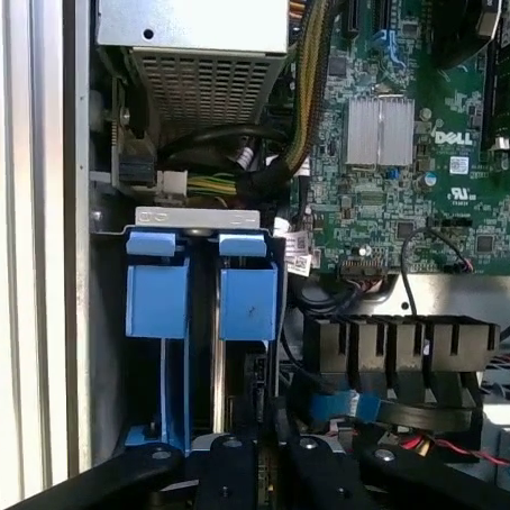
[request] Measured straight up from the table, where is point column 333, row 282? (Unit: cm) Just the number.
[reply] 1.5
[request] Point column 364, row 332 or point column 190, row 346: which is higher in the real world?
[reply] point column 190, row 346
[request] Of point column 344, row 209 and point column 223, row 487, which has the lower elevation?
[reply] point column 344, row 209
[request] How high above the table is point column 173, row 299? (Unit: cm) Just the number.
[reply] 15.8
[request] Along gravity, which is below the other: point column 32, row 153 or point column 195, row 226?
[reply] point column 32, row 153
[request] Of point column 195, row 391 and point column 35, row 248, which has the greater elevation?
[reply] point column 195, row 391
